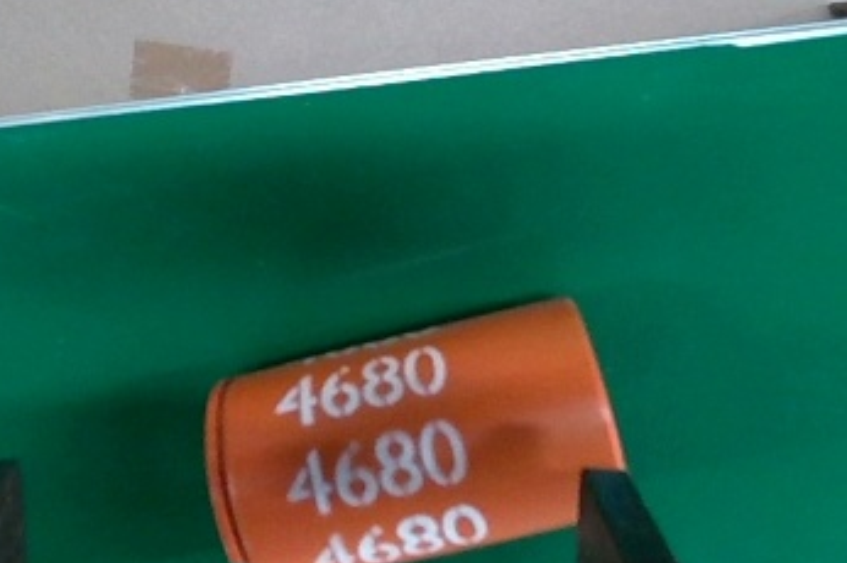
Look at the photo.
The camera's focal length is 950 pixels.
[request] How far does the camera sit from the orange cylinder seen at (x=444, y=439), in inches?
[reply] Roughly 7.3 in.
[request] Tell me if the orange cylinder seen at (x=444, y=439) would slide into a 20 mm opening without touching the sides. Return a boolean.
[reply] False
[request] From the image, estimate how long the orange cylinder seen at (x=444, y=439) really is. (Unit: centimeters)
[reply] Roughly 8.1 cm.
